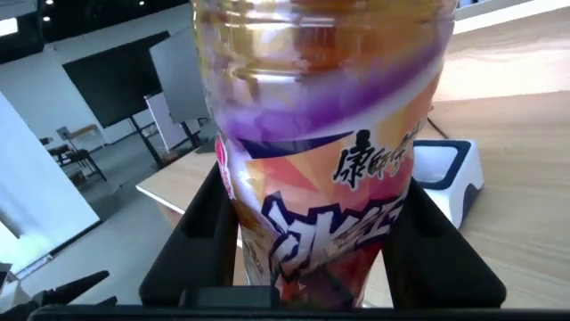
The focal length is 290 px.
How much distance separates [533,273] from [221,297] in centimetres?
33.4

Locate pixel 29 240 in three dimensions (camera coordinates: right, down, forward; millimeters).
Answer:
(-2282, 715, 2676)

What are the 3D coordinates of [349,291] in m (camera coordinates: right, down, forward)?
(0.023, 0.043, 0.096)

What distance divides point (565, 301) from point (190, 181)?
32.60 inches

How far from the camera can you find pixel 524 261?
28.2 cm

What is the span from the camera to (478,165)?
1.193 feet

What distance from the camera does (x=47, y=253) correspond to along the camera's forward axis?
274.0 cm

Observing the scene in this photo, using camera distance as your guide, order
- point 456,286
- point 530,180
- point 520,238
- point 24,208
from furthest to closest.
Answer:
point 24,208, point 530,180, point 520,238, point 456,286

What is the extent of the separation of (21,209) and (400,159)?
3523 millimetres

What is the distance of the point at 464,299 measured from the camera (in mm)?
63

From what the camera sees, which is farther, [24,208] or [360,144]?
[24,208]

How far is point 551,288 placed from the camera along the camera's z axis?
254 millimetres

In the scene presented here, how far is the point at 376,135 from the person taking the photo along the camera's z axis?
0.066 meters

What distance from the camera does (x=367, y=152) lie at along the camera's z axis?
0.067 m

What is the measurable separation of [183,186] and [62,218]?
266.4 cm

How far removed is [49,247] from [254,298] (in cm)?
354.4

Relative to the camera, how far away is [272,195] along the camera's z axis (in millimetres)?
74

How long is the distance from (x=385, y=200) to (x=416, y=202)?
0.019 m

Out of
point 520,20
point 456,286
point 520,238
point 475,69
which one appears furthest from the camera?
point 475,69

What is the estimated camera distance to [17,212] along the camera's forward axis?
2.637 m

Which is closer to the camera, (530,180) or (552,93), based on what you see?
(530,180)

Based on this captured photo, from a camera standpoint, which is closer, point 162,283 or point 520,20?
point 162,283

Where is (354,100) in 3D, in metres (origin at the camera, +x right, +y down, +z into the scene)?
(0.015, -0.013, 0.060)
